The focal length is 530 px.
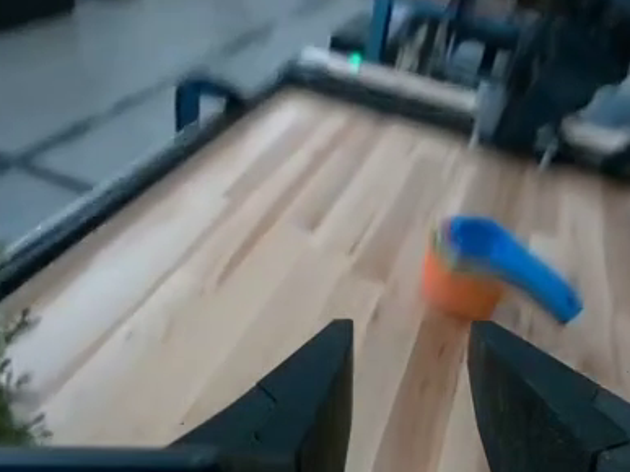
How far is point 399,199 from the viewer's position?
633 millimetres

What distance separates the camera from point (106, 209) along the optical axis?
54.7cm

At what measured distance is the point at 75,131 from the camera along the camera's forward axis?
243.7 centimetres

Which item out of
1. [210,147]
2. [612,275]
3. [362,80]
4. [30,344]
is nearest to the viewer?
[30,344]

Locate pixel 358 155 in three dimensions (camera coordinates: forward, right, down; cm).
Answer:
(70.9, 6.1, -10.8)

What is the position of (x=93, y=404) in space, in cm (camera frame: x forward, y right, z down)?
(38.0, -15.3, 11.8)

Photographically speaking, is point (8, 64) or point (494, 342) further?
point (8, 64)

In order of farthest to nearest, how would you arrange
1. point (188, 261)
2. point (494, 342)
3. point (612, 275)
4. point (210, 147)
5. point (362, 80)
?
point (362, 80), point (210, 147), point (612, 275), point (188, 261), point (494, 342)

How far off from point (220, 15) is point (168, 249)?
3.823 m

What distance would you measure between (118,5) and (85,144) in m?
1.945

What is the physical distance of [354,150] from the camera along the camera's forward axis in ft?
2.362

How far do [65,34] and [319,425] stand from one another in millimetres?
3736

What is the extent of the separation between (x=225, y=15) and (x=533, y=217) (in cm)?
379.8

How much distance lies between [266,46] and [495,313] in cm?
335.6

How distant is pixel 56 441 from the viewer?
357 mm

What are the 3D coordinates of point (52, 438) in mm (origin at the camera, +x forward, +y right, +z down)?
(359, -171, 133)

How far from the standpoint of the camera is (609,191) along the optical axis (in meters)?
0.712

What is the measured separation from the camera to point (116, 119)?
2566 mm

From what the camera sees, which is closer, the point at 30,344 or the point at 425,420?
the point at 425,420

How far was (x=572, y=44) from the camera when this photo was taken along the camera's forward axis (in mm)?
354

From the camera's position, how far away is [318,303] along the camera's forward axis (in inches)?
18.87

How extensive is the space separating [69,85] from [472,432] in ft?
9.465

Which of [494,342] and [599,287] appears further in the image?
[599,287]
